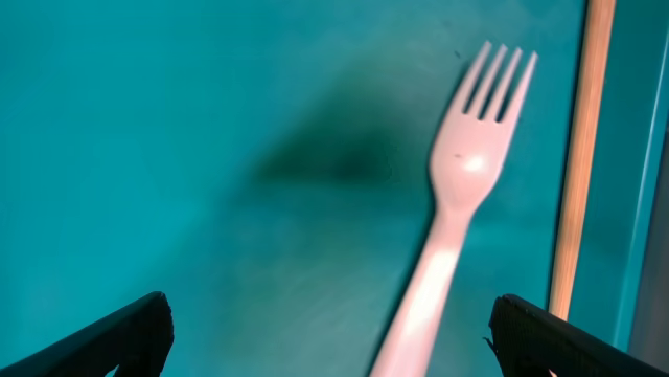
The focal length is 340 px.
Prompt: Is the white plastic fork at pixel (x=460, y=221) right of the gripper or left of it?
Response: That's right.

Prompt: the move, not forward, that aims the claw at the thin wooden chopstick at pixel (x=580, y=157)?
Response: Just 0.092 meters right and 0.029 meters up.

Prompt: How far does the arm still need to advance before the fingertips are even with the white plastic fork at pixel (x=460, y=221)?
Response: Roughly 0.044 meters.

Prompt: After going 0.061 meters forward, am I still short of the thin wooden chopstick at pixel (x=580, y=157)? Return a boolean.
Response: False

Prompt: How much do I need to move up or down, in my own frame, to center the gripper on the white plastic fork at pixel (x=460, y=221)?
Response: I'd say 0.003 meters up.

